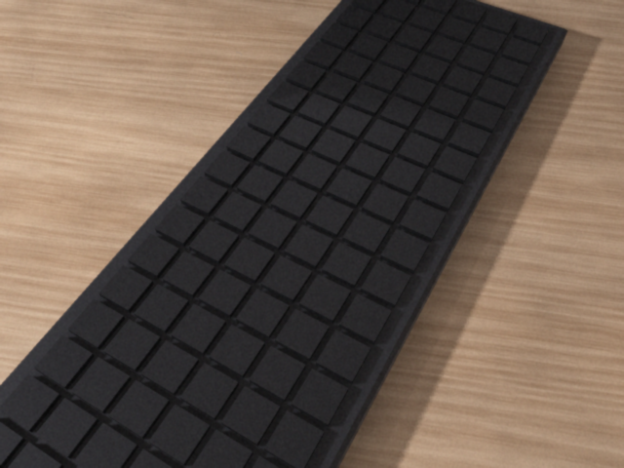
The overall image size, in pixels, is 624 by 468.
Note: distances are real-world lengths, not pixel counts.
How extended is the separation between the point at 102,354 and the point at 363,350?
10.5 centimetres

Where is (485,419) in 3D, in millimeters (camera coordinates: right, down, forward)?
(69, 74, 241)

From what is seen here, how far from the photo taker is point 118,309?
0.835 feet

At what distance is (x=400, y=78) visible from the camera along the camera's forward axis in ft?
1.075

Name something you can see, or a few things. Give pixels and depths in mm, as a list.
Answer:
- keyboard (287, 253): 267 mm

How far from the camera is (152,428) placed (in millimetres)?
227

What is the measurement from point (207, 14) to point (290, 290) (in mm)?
218

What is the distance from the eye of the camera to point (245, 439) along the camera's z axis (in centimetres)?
22.4

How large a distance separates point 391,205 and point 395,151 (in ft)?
0.118

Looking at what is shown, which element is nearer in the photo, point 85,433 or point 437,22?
point 85,433

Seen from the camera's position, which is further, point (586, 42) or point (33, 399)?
point (586, 42)

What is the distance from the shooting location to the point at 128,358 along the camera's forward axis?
9.42 inches

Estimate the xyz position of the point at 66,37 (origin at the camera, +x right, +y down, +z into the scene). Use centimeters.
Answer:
(-15.2, -12.2, 37.5)

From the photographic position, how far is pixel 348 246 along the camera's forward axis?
0.889 feet

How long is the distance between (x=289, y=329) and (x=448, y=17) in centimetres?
22.3

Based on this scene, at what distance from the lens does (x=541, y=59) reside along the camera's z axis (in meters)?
0.339

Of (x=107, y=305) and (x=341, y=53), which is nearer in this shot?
(x=107, y=305)

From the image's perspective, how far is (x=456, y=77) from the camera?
32.7 centimetres
